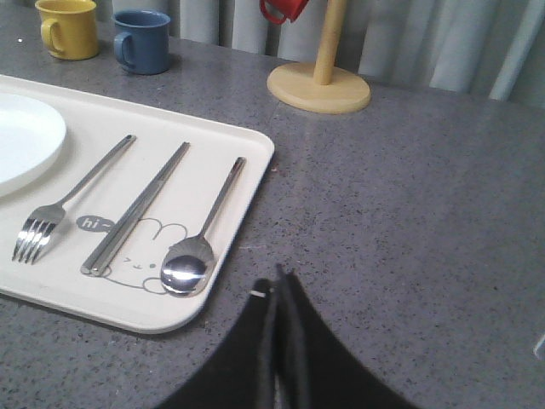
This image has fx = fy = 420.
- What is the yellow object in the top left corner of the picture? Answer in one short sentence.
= It is a yellow cup with a handle.
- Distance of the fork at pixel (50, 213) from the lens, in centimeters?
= 32.6
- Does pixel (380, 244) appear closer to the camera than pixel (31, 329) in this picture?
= Nope.
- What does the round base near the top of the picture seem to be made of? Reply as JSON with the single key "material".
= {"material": "wood"}
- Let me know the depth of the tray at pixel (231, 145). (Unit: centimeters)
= 45.7
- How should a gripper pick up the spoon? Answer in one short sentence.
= Grip it across its thin handle and lift it straight up, keeping clear of the tray's rim.
